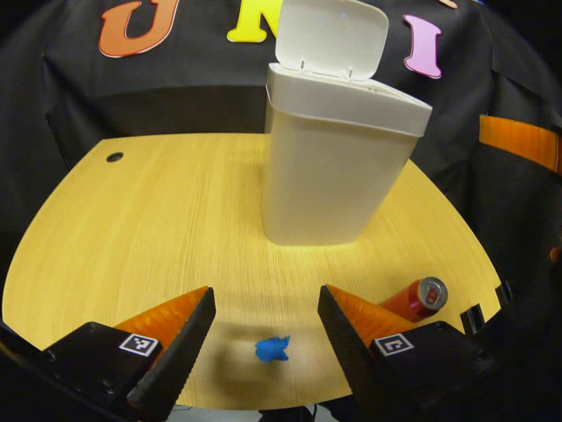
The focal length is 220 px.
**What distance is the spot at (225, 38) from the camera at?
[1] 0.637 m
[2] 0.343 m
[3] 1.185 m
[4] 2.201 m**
2

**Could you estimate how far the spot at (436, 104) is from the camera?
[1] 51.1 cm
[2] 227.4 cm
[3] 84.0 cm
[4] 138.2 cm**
1

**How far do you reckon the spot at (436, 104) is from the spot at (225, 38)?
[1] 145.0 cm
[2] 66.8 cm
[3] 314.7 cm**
2

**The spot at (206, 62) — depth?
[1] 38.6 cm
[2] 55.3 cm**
1

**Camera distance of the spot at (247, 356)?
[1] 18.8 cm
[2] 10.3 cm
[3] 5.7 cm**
1

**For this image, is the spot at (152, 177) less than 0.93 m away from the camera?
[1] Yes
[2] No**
1

